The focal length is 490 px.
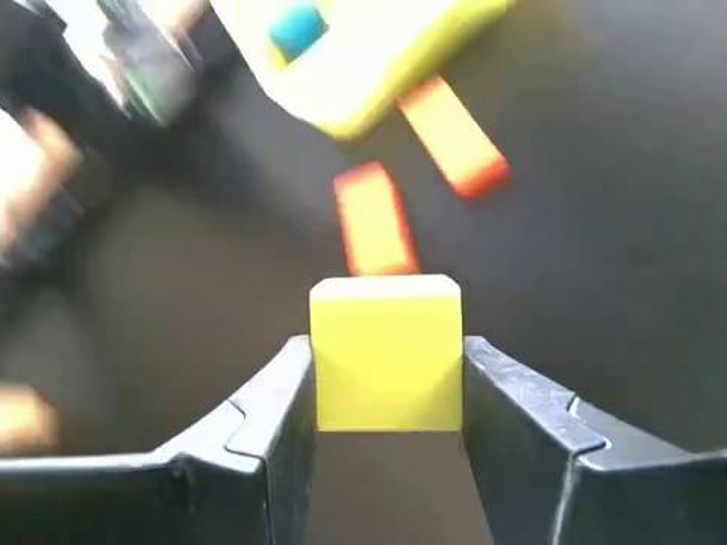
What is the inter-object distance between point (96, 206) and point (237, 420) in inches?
16.55

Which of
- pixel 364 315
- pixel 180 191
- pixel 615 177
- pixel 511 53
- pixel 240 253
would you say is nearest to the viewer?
pixel 364 315

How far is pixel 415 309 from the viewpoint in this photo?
10.3 centimetres

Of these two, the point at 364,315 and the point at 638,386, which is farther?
the point at 638,386

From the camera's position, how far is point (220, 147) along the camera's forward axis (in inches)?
15.03

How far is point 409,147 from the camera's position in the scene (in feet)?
1.002

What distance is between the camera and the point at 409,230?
290 millimetres

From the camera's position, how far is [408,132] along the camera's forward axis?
12.15 inches

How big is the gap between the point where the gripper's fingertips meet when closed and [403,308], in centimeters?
1.3

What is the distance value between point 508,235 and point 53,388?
0.371 metres

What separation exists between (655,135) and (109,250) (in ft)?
1.297

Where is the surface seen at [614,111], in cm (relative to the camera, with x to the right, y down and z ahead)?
(13.0, -8.4, 25.8)

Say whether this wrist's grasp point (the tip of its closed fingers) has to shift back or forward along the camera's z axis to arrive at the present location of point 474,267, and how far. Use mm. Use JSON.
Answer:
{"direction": "forward", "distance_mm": 158}

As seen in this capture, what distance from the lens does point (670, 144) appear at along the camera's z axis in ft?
0.796

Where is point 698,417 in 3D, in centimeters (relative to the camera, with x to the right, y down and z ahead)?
(14.0, 6.0, 20.9)

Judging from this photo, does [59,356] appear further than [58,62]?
Yes

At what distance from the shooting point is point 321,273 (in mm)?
308

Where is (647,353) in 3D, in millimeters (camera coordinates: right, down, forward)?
(126, 36, 223)

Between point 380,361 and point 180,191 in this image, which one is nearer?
point 380,361

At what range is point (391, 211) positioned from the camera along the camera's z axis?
279mm

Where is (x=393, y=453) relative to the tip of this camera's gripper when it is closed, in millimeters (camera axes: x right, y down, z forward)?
(9, 76, 149)

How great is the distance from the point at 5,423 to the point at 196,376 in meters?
0.158

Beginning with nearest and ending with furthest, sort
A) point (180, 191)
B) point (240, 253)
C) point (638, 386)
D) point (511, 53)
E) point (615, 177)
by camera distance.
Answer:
1. point (638, 386)
2. point (615, 177)
3. point (511, 53)
4. point (240, 253)
5. point (180, 191)

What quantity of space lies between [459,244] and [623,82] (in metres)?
0.119

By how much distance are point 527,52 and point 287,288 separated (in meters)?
0.203

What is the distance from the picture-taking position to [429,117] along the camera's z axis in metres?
0.286

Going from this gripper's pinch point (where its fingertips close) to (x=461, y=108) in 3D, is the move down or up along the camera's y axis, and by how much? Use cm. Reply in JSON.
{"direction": "up", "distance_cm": 11.1}
